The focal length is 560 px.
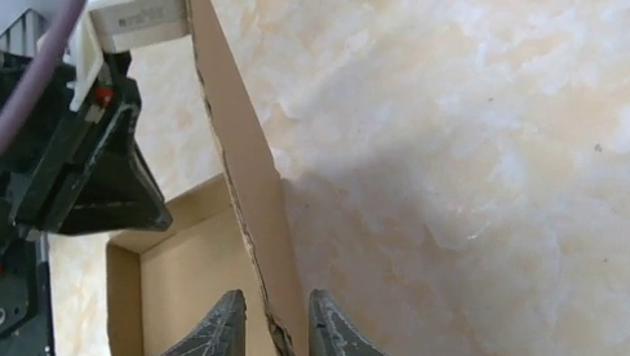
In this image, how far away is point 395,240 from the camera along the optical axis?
1.029 ft

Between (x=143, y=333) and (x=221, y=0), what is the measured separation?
282 millimetres

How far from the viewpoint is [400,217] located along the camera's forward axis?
318mm

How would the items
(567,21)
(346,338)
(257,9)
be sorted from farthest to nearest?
1. (257,9)
2. (567,21)
3. (346,338)

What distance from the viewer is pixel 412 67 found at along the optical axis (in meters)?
0.356

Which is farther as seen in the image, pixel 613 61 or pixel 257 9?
pixel 257 9

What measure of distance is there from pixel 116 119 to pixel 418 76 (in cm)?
18.1

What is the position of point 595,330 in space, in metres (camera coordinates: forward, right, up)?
(0.247, 0.125, -0.068)

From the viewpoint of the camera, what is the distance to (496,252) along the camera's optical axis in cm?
28.3

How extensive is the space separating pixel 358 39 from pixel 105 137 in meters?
0.190

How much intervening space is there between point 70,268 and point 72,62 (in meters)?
0.251

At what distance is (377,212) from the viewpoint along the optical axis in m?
0.326

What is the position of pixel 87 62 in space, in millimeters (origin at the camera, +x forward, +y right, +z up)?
(242, -99, 50)

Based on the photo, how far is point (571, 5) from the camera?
1.040 ft

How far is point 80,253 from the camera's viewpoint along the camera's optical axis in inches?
17.89

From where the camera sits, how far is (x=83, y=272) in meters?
0.443

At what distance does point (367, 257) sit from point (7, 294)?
0.340m

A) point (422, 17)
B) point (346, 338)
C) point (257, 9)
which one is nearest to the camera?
point (346, 338)

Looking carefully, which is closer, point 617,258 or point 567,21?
point 617,258

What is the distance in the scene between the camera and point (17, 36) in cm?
66.9

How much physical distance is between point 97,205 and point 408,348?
0.629 feet

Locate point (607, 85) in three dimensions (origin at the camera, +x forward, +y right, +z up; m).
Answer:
(0.289, 0.146, 0.046)

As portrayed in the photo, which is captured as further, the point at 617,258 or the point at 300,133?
the point at 300,133
